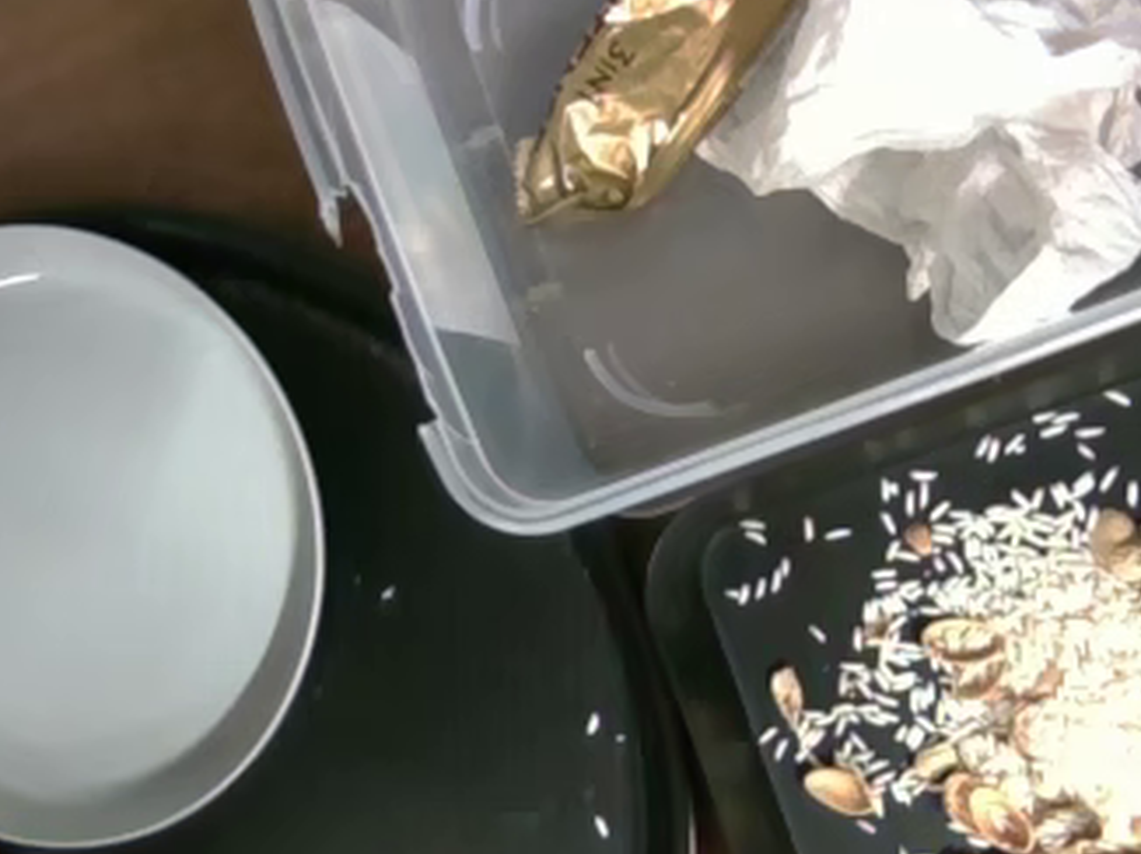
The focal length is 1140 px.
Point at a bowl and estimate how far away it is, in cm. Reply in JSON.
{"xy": [47, 512], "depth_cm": 36.0}
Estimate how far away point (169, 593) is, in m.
0.354
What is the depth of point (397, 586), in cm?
33.9
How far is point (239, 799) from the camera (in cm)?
35.5
